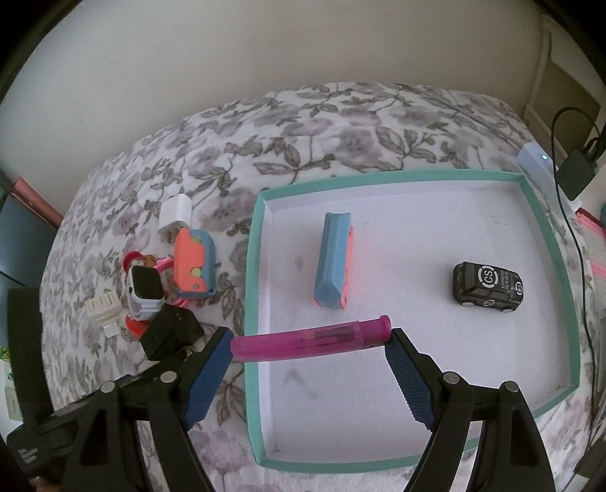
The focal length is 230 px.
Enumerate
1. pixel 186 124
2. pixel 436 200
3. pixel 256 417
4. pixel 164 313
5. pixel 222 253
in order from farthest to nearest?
1. pixel 186 124
2. pixel 222 253
3. pixel 436 200
4. pixel 164 313
5. pixel 256 417

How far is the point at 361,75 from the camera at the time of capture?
12.93 inches

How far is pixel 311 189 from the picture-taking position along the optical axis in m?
0.204

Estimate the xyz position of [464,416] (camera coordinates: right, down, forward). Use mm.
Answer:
(47, 45, 47)

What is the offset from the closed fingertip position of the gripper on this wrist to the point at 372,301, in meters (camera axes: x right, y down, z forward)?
(0.050, -0.010, 0.047)

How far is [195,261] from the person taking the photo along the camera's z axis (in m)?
0.203

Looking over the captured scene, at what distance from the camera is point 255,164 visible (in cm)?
26.4

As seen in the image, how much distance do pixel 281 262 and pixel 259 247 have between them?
0.078 ft

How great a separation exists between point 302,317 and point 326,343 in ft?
0.266

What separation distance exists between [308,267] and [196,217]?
0.158 meters

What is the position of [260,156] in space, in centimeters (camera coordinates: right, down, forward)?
(-6.0, -13.9, 26.7)

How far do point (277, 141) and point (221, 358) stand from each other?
0.265 metres

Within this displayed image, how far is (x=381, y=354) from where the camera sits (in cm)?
16.0

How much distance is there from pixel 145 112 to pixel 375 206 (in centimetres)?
61.6

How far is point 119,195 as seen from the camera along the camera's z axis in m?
0.345

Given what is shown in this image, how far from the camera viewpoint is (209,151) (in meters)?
0.305

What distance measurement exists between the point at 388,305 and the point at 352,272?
0.040 metres

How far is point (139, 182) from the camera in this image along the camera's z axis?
1.102ft

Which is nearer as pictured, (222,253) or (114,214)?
(222,253)

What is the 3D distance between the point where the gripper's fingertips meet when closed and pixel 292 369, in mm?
60

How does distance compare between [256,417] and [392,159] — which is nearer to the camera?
[256,417]

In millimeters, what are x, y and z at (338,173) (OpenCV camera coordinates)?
(33, -98, 231)

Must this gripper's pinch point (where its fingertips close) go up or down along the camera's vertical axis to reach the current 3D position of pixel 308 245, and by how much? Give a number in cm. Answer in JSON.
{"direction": "up", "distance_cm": 5.5}

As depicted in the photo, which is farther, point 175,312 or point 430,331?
point 175,312

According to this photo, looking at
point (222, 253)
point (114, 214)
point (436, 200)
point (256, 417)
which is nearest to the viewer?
point (256, 417)

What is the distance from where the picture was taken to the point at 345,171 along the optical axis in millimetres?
231

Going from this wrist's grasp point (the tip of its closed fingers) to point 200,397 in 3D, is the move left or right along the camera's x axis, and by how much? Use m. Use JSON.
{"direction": "left", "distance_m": 0.039}
